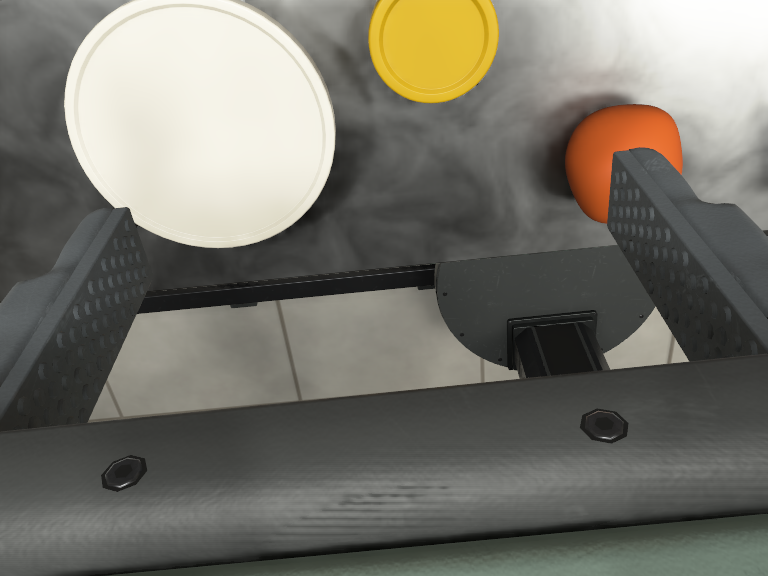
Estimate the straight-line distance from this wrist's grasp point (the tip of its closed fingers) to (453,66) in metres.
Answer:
0.20

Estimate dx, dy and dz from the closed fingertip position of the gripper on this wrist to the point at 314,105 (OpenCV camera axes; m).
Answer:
(-0.035, -0.081, 0.205)

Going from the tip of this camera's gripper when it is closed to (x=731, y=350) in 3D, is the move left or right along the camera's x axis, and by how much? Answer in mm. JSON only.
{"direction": "right", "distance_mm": 57}

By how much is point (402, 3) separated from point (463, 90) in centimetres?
5.1

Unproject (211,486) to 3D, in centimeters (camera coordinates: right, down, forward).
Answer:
(-1.8, 2.0, 7.0)

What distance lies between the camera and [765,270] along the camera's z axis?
0.363 ft

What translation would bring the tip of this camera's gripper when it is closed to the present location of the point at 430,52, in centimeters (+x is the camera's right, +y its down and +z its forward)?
(2.5, -9.7, 16.9)

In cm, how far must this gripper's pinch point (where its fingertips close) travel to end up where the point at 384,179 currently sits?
28.8

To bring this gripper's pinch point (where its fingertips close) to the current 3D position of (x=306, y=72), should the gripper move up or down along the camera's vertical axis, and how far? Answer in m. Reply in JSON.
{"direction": "up", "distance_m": 0.095}

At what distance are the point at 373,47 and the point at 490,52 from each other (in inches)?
2.22

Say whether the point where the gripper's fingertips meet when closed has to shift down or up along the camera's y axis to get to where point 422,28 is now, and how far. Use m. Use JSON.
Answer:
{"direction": "up", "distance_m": 0.106}

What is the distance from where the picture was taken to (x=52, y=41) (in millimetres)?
393

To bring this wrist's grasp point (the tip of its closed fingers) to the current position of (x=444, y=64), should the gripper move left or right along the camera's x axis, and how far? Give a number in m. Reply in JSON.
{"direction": "right", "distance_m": 0.032}

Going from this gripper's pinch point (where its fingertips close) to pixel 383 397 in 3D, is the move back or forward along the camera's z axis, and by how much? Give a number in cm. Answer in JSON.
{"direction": "back", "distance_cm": 8.5}

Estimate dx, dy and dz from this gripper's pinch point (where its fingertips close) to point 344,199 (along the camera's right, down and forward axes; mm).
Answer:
(-23, -41, 290)

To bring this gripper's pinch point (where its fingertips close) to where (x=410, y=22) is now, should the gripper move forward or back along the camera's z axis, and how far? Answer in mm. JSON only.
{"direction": "forward", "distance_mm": 161}

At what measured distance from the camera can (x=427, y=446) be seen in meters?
0.07

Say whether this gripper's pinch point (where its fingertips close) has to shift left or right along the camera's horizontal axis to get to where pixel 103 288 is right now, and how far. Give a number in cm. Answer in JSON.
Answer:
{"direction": "left", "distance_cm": 5.4}

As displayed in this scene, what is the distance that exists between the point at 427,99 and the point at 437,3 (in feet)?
0.15

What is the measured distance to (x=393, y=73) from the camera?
337mm
